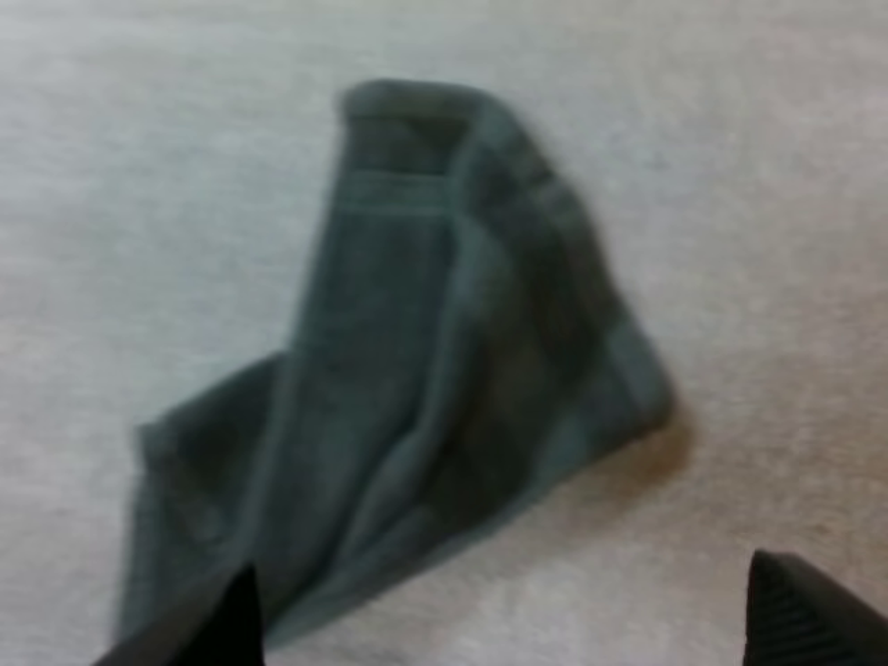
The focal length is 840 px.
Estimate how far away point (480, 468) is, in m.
0.38
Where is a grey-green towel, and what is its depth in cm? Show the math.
Pixel: (464, 361)
Edges: (139, 489), (582, 208)
Apparent size = sqrt((582 - 139)**2 + (489 - 208)**2) = 525 px
Physical size ~ 25.3 cm
Depth = focal length * physical size / apparent size = 840 * 25.3 / 525 = 40.5 cm
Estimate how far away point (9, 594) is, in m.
0.41
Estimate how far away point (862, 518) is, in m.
0.36
